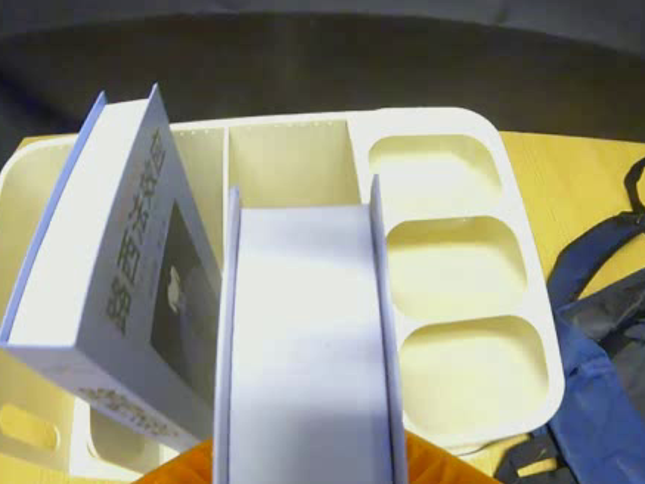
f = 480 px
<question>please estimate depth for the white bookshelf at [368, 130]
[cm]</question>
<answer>29.3</answer>
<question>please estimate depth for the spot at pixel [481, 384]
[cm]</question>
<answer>24.0</answer>
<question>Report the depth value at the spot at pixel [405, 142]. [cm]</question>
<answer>29.4</answer>
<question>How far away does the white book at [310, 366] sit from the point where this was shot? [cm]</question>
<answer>11.9</answer>
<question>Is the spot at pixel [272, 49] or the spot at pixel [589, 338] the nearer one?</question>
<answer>spot at pixel [589, 338]</answer>
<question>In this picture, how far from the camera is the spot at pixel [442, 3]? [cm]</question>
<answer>42.3</answer>
